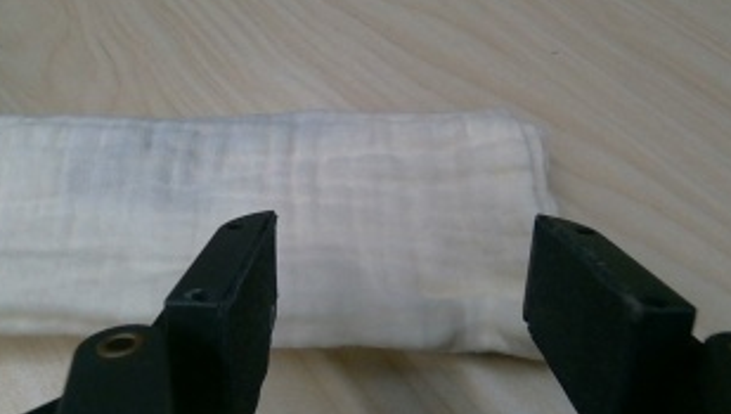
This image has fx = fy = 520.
For this image, is the point at (367, 235) less than 22 cm away from the camera?
=> Yes
Given the point at (632, 5) and the point at (673, 178), return the one closer to the camera.
=> The point at (673, 178)
Tell me if the point at (564, 169) is beyond 30 cm from the camera.
=> No
How far does the point at (585, 280) lie from the point of view of this shot? Answer in cm.
=> 8.0 cm
depth from camera for the point at (514, 114)
Answer in cm.
=> 17.9 cm
How far is the point at (486, 228) from me, looking through this camera? Answer in cm.
=> 15.8 cm
The point at (514, 114) from the point at (673, 178), distance? Answer in cm.
=> 5.4 cm
